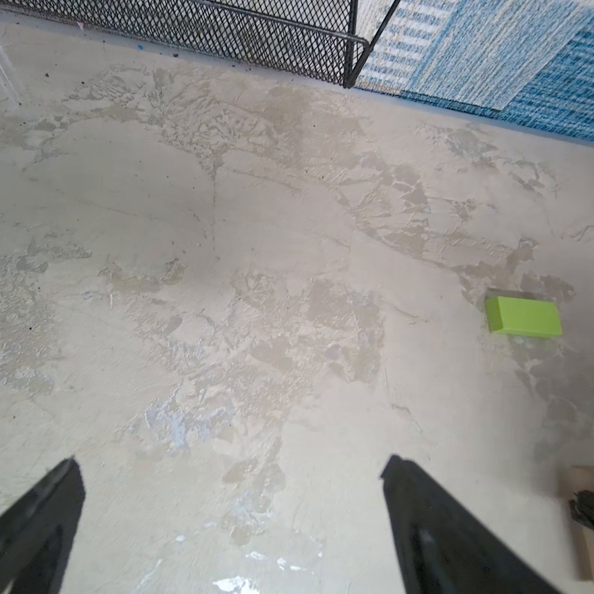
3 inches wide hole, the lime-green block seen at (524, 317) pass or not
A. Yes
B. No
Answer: A
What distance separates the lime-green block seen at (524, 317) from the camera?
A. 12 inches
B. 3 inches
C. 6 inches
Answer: A
